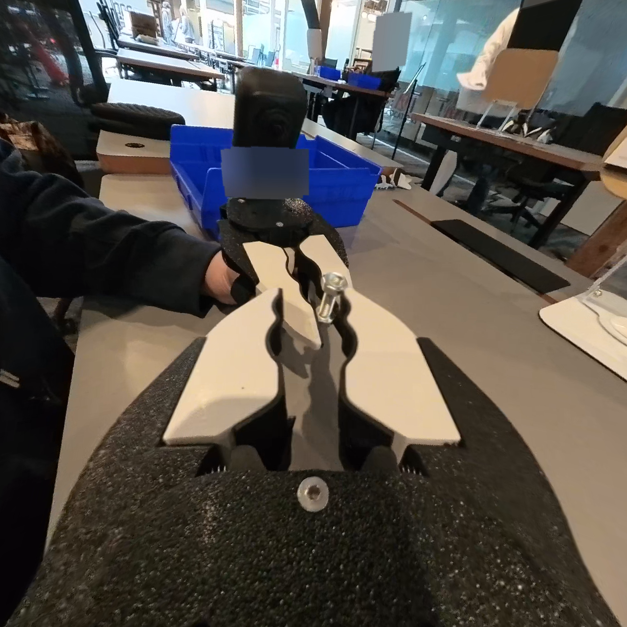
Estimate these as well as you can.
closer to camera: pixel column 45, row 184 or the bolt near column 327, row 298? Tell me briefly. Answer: Looks like the bolt near column 327, row 298.
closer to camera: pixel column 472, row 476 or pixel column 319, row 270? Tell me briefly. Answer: Looks like pixel column 472, row 476.
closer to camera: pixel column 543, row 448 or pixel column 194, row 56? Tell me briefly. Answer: Looks like pixel column 543, row 448.
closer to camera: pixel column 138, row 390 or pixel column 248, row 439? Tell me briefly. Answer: Looks like pixel column 248, row 439.
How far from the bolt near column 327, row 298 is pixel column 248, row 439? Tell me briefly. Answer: Straight line: 9.9 centimeters.
